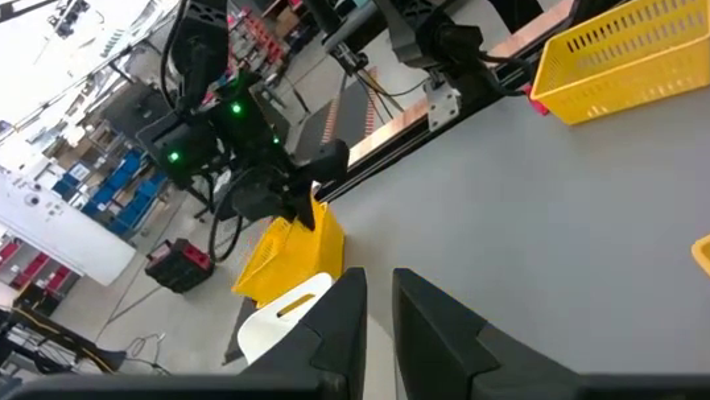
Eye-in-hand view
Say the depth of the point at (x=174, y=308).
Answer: 3467mm.
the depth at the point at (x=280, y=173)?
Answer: 500mm.
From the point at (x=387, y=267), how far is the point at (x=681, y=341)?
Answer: 304mm.
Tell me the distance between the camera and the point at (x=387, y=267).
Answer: 524mm.
